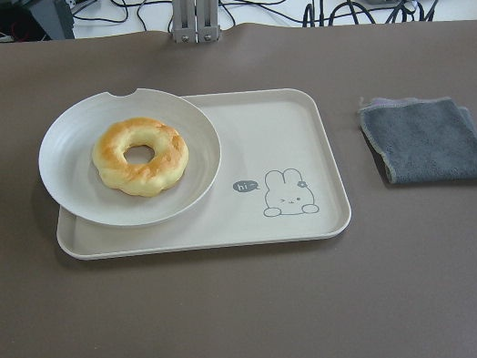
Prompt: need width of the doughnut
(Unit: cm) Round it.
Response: 10

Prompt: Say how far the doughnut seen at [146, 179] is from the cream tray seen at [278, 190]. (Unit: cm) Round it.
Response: 15

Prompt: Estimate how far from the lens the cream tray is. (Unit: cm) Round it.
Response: 47

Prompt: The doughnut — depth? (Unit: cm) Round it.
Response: 45

